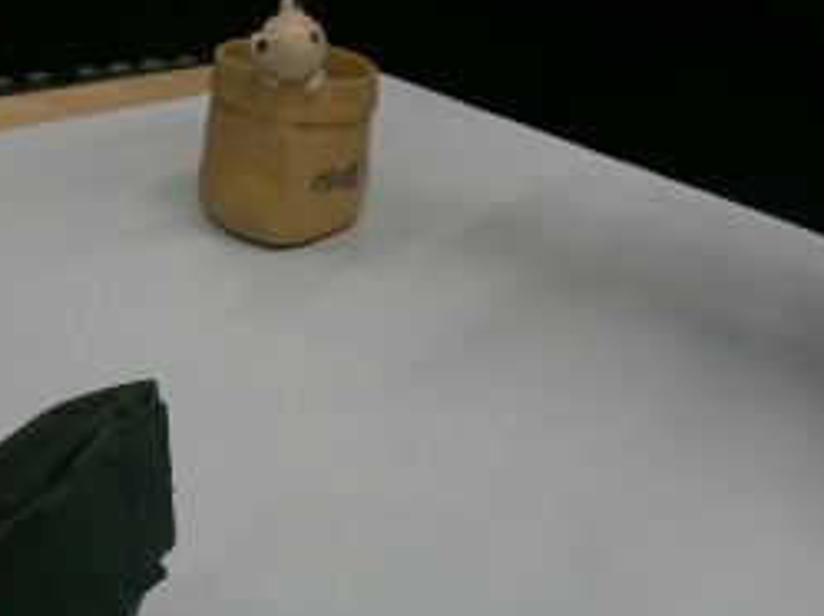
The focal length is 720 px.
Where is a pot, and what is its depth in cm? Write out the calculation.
Location: (289, 154)
Endpoints: (210, 111), (367, 131)
Apparent size = sqrt((367 - 210)**2 + (131 - 111)**2) = 158 px
Actual size ~ 7.1 cm
Depth = focal length * actual size / apparent size = 720 * 7.1 / 158 = 32.4 cm
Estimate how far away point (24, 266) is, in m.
0.295
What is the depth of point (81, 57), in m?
2.027
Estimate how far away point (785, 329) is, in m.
0.379
